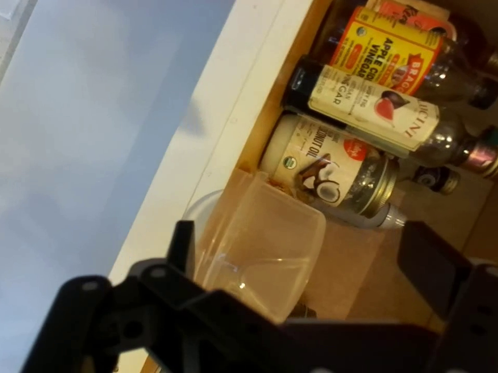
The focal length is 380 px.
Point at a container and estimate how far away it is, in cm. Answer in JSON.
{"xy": [258, 247], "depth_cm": 26.2}
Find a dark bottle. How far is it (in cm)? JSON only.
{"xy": [410, 127], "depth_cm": 32.6}
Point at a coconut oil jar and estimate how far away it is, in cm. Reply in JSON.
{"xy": [322, 165], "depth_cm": 38.7}
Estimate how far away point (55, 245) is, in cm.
57.6
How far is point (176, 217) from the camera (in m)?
0.27
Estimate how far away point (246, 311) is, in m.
0.09
